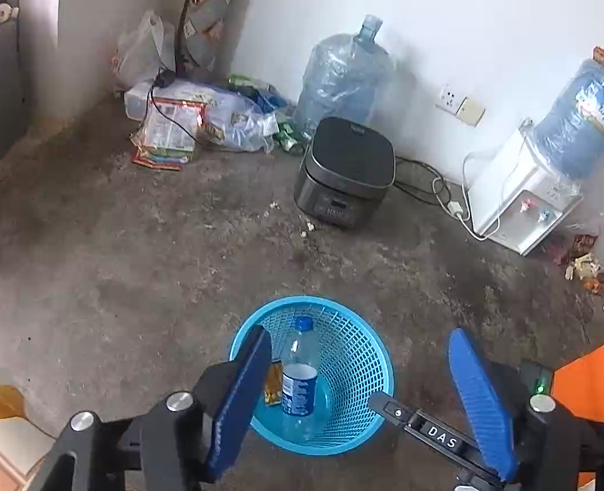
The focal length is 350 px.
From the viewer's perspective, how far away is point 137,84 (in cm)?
101.6

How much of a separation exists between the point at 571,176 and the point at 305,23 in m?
1.065

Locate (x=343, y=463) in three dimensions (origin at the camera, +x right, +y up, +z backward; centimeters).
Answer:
(6.8, -43.8, -60.9)

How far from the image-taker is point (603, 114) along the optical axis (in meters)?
0.701

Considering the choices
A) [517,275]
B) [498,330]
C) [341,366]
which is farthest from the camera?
[517,275]

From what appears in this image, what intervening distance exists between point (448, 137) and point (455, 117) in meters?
0.091

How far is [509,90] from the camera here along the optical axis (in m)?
1.009

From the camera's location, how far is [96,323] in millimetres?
649

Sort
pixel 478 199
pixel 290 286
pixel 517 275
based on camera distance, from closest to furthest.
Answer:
pixel 290 286 → pixel 517 275 → pixel 478 199

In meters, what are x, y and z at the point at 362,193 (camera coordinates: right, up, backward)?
(0.149, 0.129, -0.862)

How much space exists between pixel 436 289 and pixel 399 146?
63.9 centimetres

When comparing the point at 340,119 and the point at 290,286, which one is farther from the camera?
the point at 340,119

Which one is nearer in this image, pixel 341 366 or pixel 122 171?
pixel 341 366

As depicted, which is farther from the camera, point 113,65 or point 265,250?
point 113,65

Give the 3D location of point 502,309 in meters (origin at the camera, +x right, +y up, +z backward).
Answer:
(0.637, -0.209, -0.986)

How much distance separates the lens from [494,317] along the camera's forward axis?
956 mm

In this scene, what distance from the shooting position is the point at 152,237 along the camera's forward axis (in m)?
0.818

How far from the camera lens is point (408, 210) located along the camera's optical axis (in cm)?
114.5

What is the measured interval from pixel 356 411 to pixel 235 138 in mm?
852

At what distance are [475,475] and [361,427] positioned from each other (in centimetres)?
35.6

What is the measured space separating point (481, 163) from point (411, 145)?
296 millimetres

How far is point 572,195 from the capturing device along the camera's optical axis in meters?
0.913

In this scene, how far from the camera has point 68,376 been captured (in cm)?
56.4
